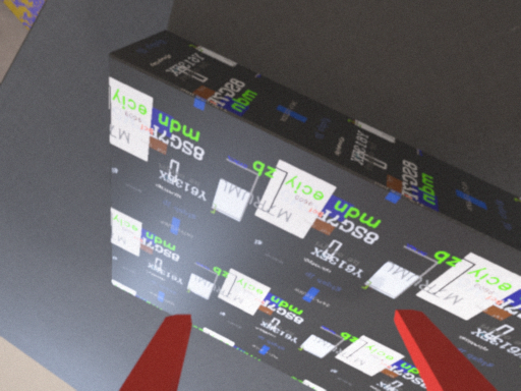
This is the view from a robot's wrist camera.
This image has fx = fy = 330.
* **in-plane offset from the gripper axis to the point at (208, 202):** left 33 millimetres and up 26 millimetres
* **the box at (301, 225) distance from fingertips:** 34 millimetres
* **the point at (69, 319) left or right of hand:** left
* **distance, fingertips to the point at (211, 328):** 109 millimetres
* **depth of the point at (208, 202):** 138 millimetres
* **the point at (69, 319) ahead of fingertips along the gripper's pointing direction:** 222 millimetres
